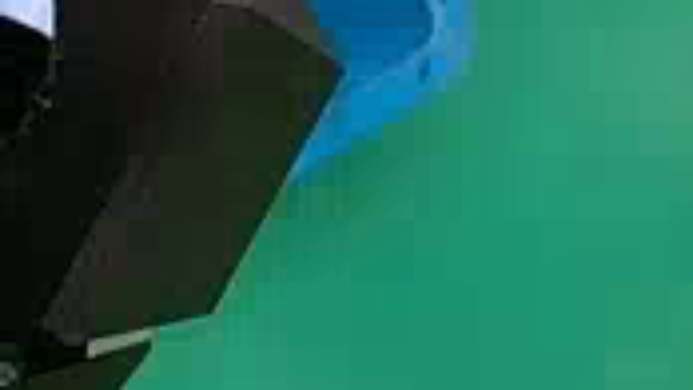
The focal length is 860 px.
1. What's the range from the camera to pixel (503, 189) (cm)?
Roughly 54.2 cm.
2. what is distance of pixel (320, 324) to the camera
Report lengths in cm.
Roughly 48.6 cm.
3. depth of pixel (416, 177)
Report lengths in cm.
Roughly 50.4 cm.
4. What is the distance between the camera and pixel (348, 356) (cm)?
Roughly 49.9 cm.
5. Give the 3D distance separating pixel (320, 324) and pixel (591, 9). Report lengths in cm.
Roughly 27.1 cm.
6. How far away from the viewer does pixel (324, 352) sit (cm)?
Roughly 49.0 cm.
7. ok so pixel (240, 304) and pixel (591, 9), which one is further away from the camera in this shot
Pixel (591, 9).
